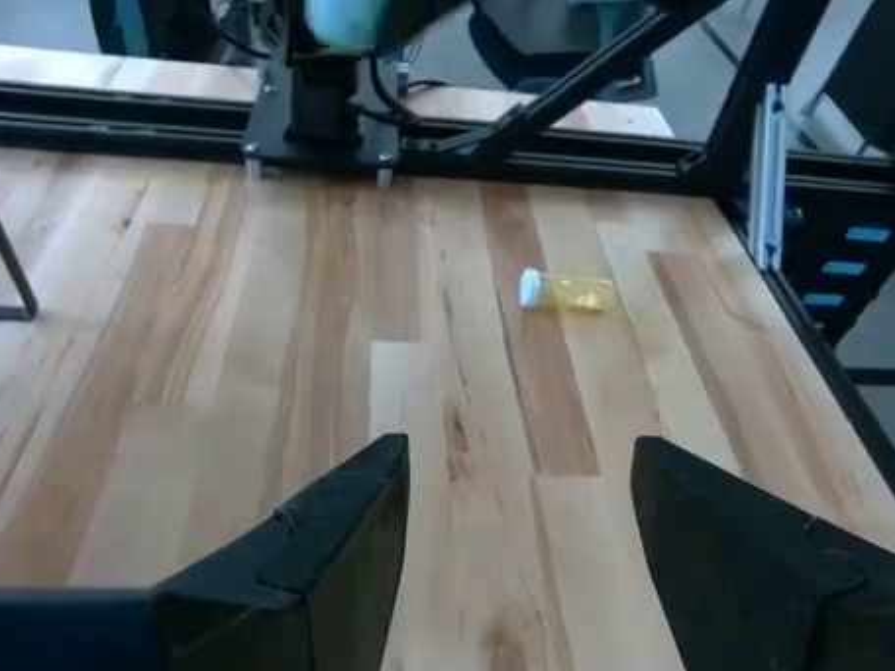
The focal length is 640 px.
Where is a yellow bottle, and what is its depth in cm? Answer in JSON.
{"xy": [552, 291], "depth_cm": 44.7}
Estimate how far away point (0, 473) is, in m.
0.311
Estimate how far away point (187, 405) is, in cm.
35.4
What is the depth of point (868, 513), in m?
0.366
